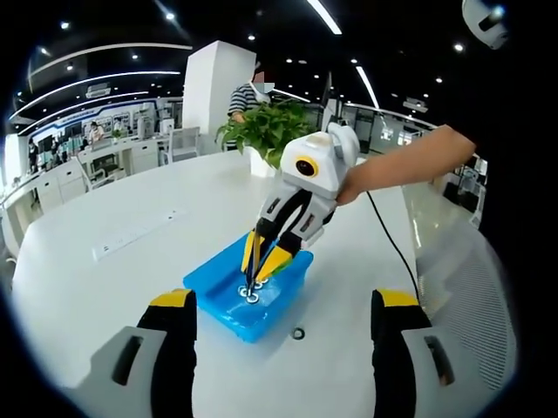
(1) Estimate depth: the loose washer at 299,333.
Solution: 0.208m
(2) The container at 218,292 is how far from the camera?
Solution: 0.252m
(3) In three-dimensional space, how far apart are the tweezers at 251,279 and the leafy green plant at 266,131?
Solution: 0.567m
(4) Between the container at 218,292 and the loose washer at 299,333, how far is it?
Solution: 0.136m
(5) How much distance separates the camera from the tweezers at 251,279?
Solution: 0.197m
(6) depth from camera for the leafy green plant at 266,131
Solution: 0.629m
